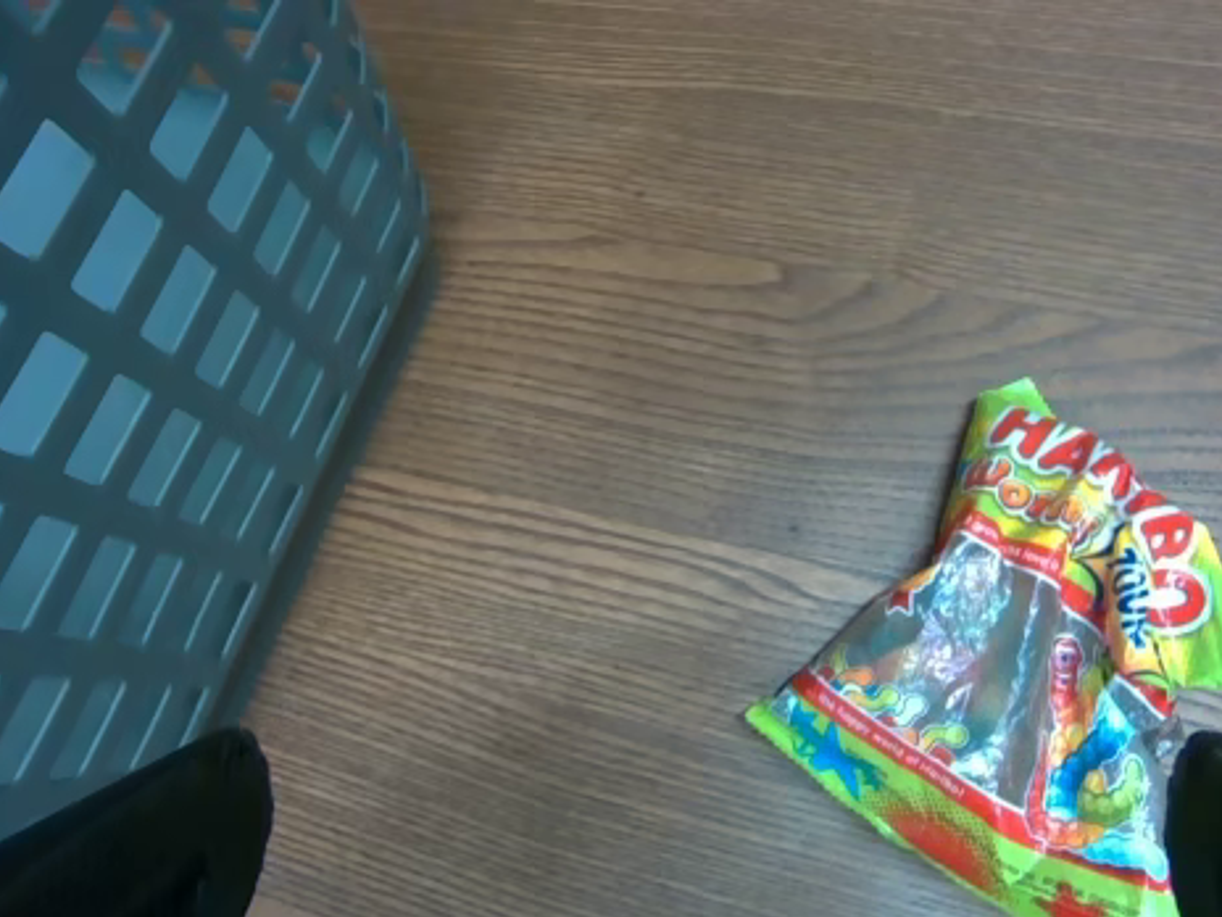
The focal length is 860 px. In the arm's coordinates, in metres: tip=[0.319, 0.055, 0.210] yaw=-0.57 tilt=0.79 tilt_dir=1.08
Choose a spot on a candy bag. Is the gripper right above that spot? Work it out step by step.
Candy bag: pixel (975, 715)
Where the gripper would land: (752, 777)
Offset right in the image ≈ 0.071 m
Offset up in the image ≈ 0.019 m
Image right, in the arm's axes = (cos(yaw), sin(yaw)) = (cos(-0.57), sin(-0.57)) = (0.842, -0.540)
Image up, in the arm's axes = (-sin(yaw), cos(yaw)) = (0.540, 0.842)
Move = offset right · image right + offset up · image up = 0.071 · (0.842, -0.540) + 0.019 · (0.540, 0.842) = (0.070, -0.022) m
Goal = tip + move = (0.319, 0.055) + (0.070, -0.022) = (0.389, 0.033) m
Length of the move = √(0.070² + (-0.022)²) = 0.073 m
Lined up (within 0.02 m)? 0.073 ≥ 0.02, so no
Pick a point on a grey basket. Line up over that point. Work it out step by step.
Grey basket: pixel (143, 206)
Where the gripper would land: (752, 777)
Offset right in the image ≈ -0.136 m
Offset up in the image ≈ 0.123 m
Image right, in the arm's axes = (cos(yaw), sin(yaw)) = (cos(-0.57), sin(-0.57)) = (0.842, -0.540)
Image up, in the arm's axes = (-sin(yaw), cos(yaw)) = (0.540, 0.842)
Move = offset right · image right + offset up · image up = -0.136 · (0.842, -0.540) + 0.123 · (0.540, 0.842) = (-0.048, 0.177) m
Goal = tip + move = (0.319, 0.055) + (-0.048, 0.177) = (0.271, 0.232) m
Length of the move = √((-0.048)² + 0.177²) = 0.183 m
Lined up to begin with (within 0.02 m)? 0.183 ≥ 0.02, so no
